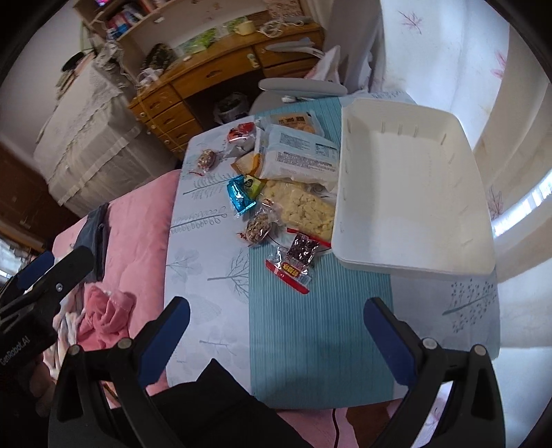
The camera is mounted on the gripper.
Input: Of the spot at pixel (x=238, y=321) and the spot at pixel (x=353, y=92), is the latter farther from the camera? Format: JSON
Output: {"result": true}
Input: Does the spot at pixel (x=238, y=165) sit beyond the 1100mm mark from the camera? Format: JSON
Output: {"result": false}
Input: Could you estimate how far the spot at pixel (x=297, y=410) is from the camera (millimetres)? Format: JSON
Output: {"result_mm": 258}
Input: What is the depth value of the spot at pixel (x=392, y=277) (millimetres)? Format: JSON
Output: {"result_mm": 291}
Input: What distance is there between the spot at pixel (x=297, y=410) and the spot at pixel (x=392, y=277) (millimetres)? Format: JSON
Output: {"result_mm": 267}
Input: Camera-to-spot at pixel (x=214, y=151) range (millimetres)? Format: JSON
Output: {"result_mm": 502}
